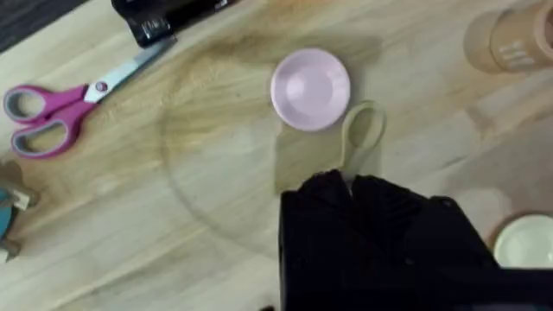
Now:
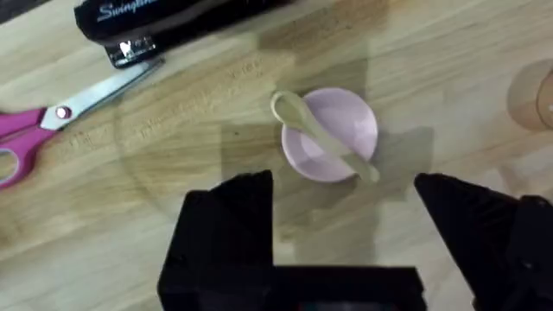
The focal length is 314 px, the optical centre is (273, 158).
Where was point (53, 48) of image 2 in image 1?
[92, 38]
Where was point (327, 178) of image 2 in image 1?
[316, 126]
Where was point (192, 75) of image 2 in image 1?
[200, 50]
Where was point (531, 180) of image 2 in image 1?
[497, 118]
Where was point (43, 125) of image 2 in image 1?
[86, 99]
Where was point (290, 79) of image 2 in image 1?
[279, 46]
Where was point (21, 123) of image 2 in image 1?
[69, 98]
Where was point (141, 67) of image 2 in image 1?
[159, 46]
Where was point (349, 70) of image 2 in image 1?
[326, 34]
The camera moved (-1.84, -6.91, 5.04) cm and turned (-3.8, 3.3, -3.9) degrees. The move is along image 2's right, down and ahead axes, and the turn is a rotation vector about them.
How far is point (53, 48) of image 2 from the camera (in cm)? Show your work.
In image 1: (92, 38)
Lens distortion: small
With the camera's turn undone = (92, 38) rotated by (3.8, -3.3, 3.9) degrees = (71, -5)
Disparity in y = -5 − 48 = -53 px
Pixels from centre = -5 − 158 = -163 px
Depth = (focal length × move down − pixels from centre × move ahead) ÷ disparity = (314 × (-6.91) − (-163) × 5.04) ÷ (-53) = (-2169.74 − (-821.52)) ÷ (-53) = -1348.22 ÷ (-53) = 25.4 cm
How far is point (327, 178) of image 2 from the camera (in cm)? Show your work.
In image 1: (316, 126)
Lens distortion: small
With the camera's turn undone = (316, 126) rotated by (3.8, -3.3, 3.9) degrees = (301, 107)
Disparity in y = 107 − 178 = -71 px
Pixels from centre = 107 − 158 = -51 px
Depth = (focal length × move down − pixels from centre × move ahead) ÷ disparity = (314 × (-6.91) − (-51) × 5.04) ÷ (-71) = (-2169.74 − (-257.04)) ÷ (-71) = -1912.7 ÷ (-71) = 26.9 cm
